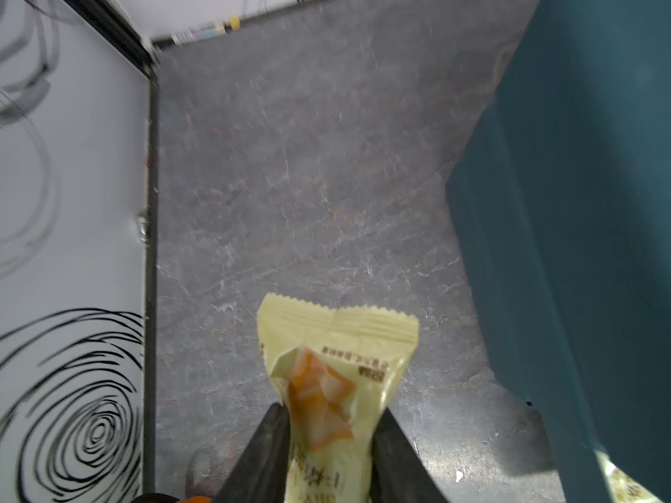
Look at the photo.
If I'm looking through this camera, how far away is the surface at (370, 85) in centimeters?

37.1 centimetres.

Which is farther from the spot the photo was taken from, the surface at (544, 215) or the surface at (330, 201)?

The surface at (330, 201).

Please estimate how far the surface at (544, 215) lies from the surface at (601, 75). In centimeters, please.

6.3 centimetres.

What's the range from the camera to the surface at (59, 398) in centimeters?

31.0 centimetres.

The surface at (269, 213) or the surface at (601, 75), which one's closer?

The surface at (601, 75).

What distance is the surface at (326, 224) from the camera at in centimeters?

35.3 centimetres.

